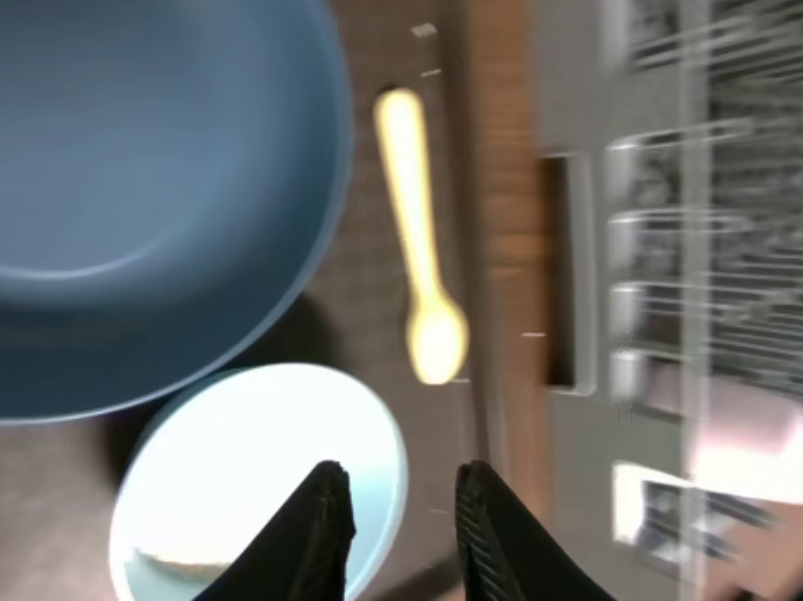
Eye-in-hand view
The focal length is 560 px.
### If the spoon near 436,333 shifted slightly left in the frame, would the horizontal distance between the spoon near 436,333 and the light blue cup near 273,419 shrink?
Yes.

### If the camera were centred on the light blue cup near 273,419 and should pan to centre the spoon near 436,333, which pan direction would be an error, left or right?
Left.

